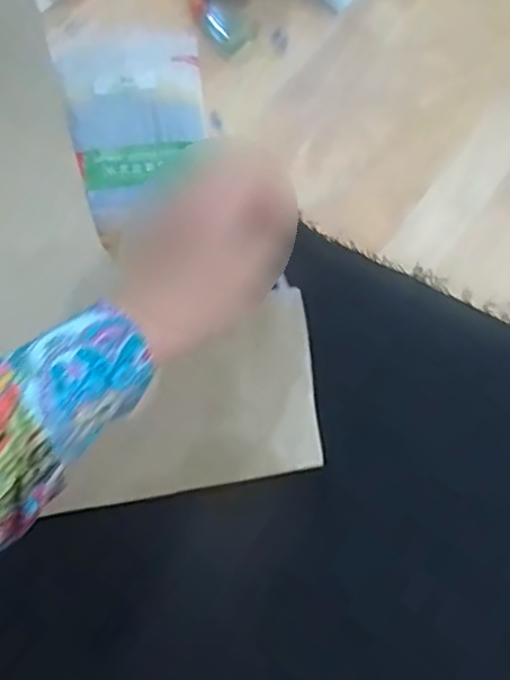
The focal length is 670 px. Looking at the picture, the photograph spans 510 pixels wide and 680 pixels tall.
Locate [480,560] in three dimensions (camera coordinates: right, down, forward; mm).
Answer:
(129, 126, 383)

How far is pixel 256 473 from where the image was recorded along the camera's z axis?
0.380 meters

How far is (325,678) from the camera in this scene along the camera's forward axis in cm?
37.5

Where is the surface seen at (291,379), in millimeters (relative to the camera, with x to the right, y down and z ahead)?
(22, 23, 395)

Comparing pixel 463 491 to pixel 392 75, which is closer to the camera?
pixel 463 491

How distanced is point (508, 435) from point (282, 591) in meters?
0.164

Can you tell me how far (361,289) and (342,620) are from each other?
7.91 inches

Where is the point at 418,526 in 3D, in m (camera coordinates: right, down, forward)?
(0.096, 0.109, 0.394)

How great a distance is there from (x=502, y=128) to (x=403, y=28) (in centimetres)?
12.4

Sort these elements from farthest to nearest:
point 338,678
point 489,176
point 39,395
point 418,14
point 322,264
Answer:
point 418,14 > point 489,176 > point 322,264 > point 338,678 > point 39,395

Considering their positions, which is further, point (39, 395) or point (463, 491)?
point (463, 491)

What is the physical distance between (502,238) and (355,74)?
18.1 centimetres

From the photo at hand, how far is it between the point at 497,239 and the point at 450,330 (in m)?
0.092

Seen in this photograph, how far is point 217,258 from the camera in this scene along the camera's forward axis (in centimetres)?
37.4

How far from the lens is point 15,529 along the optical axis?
0.341m

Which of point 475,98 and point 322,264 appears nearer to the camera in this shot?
point 322,264

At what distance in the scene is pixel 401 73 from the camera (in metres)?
0.527

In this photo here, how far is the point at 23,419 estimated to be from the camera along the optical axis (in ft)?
1.014

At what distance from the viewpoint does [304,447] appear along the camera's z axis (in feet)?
1.242

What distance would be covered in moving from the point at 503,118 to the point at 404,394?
25.3 cm

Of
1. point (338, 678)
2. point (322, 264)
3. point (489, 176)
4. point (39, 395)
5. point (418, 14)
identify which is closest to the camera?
point (39, 395)

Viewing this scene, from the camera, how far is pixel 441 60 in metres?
0.531

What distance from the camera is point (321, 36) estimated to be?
1.784 feet
